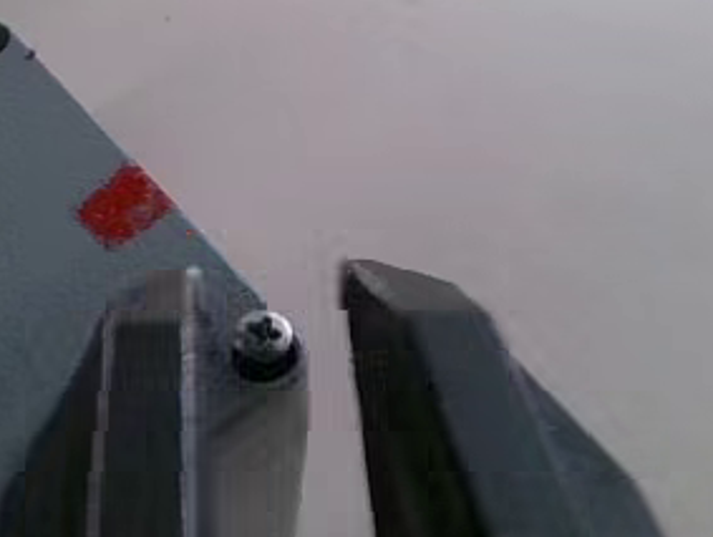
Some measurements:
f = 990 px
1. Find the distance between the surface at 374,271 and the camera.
about 11.6 centimetres
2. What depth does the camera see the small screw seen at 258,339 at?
about 10.6 centimetres
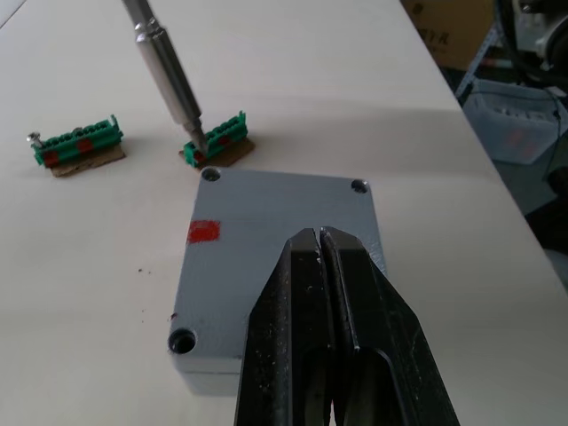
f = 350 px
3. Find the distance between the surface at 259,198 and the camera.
about 14.3 centimetres
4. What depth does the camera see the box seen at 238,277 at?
about 12.1 centimetres
